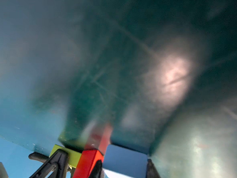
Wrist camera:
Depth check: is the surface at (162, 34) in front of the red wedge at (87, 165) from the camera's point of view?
Yes.
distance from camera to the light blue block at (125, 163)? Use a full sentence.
The range from the camera to the light blue block at (125, 163) is 82 millimeters.
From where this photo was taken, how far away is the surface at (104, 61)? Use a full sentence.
The surface at (104, 61) appears at a camera distance of 39 millimeters.
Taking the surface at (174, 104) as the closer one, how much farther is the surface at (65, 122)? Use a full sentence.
The offset in depth of the surface at (65, 122) relative to the surface at (174, 104) is 44 millimeters.
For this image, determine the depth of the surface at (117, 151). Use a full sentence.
The depth at the surface at (117, 151) is 87 millimeters.
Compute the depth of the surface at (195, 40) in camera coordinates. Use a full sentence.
Measured from the camera, the surface at (195, 40) is 28 millimeters away.
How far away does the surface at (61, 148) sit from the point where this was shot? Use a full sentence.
The estimated depth of the surface at (61, 148) from the camera is 159 millimeters.
